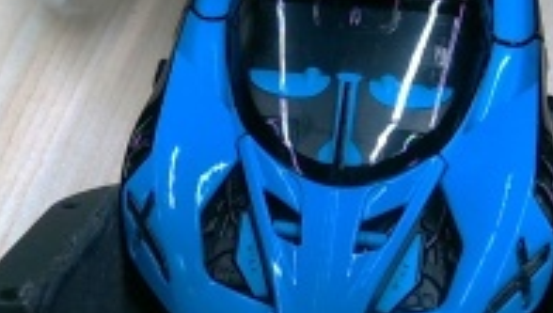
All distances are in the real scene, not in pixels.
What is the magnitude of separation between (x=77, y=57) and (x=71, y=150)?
2.5 centimetres

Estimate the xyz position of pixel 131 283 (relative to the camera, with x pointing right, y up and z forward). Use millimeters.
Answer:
(-21, -19, 88)

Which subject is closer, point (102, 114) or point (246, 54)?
point (246, 54)

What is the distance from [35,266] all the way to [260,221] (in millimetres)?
30

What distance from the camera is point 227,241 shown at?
84mm

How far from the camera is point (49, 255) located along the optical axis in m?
0.069

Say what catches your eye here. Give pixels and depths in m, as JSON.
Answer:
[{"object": "blue toy car", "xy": [354, 131], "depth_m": 0.087}]

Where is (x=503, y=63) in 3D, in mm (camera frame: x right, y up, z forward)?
(34, 14, 93)

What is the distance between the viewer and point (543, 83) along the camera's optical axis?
0.301ft

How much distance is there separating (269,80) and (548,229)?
0.044 metres

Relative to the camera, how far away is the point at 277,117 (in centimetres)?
8.9

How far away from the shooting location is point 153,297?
8.4cm

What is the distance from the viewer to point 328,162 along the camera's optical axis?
8.6cm

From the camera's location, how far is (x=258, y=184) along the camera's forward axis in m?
0.086

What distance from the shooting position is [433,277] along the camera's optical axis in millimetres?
80

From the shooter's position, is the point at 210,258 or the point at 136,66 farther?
the point at 136,66
